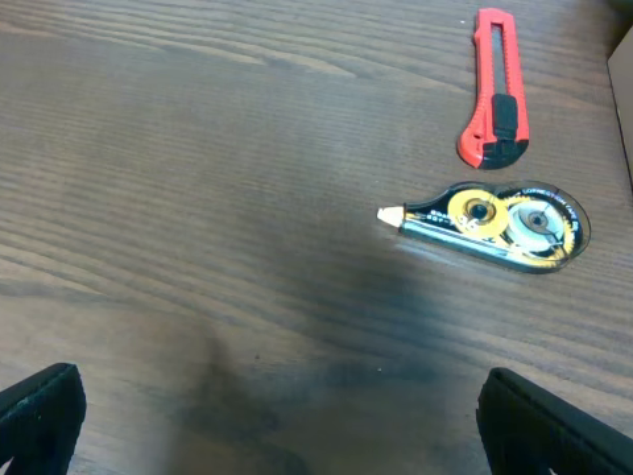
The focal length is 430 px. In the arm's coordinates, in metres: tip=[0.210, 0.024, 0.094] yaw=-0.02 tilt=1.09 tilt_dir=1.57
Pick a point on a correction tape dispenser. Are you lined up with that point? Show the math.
Correction tape dispenser: at (501, 221)
Where the gripper would land if lowered straight down: (286, 466)
Offset right in the picture ≈ 0.113 m
Offset up in the picture ≈ 0.111 m
Picture right, in the arm's axes = (cos(yaw), sin(yaw)) = (cos(-0.02), sin(-0.02)) = (1.000, -0.020)
Picture up, in the arm's axes = (-sin(yaw), cos(yaw)) = (0.020, 1.000)
Move = offset right × picture right + offset up × picture up = 0.113 × (1.000, -0.020) + 0.111 × (0.020, 1.000) = (0.115, 0.109) m
New position = tip + move = (0.210, 0.024) + (0.115, 0.109) = (0.325, 0.133) m
Distance to move = √(0.115² + 0.109²) = 0.158 m
Lined up (within 0.02 m)? 0.158 ≥ 0.02, so no
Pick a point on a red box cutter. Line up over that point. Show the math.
Red box cutter: at (495, 90)
Where the gripper would land if lowered straight down: (286, 466)
Offset right in the picture ≈ 0.140 m
Offset up in the picture ≈ 0.220 m
Picture right, in the arm's axes = (cos(yaw), sin(yaw)) = (cos(-0.02), sin(-0.02)) = (1.000, -0.020)
Picture up, in the arm's axes = (-sin(yaw), cos(yaw)) = (0.020, 1.000)
Move = offset right × picture right + offset up × picture up = 0.140 × (1.000, -0.020) + 0.220 × (0.020, 1.000) = (0.144, 0.217) m
New position = tip + move = (0.210, 0.024) + (0.144, 0.217) = (0.354, 0.241) m
Distance to move = √(0.144² + 0.217²) = 0.260 m
Lined up to begin with (within 0.02 m)? 0.260 ≥ 0.02, so no
